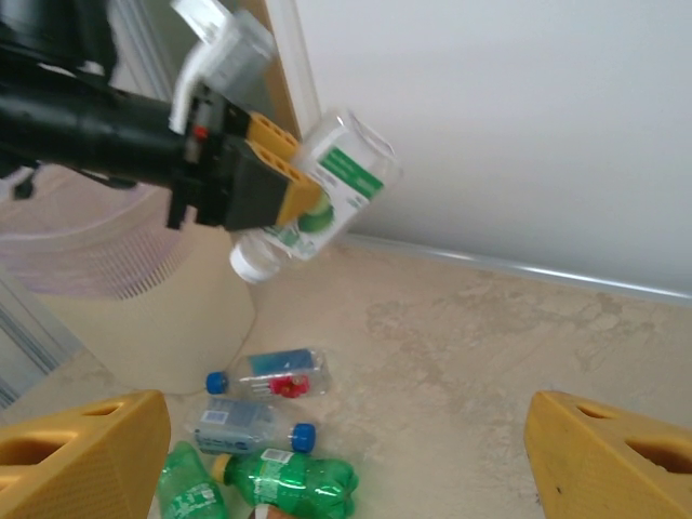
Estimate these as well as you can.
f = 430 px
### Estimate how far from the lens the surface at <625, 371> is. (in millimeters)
From where the picture was taken, the surface at <625, 371> is about 509 millimeters away.

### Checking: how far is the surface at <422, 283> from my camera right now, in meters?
The distance between the lens and the surface at <422, 283> is 0.708 meters.

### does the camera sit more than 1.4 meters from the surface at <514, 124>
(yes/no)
No.

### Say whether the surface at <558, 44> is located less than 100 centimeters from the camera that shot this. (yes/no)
Yes.

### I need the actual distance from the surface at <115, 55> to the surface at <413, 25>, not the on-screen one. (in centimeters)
The surface at <115, 55> and the surface at <413, 25> are 49.5 centimeters apart.

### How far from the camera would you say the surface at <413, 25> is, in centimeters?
The estimated depth of the surface at <413, 25> from the camera is 62.8 centimeters.

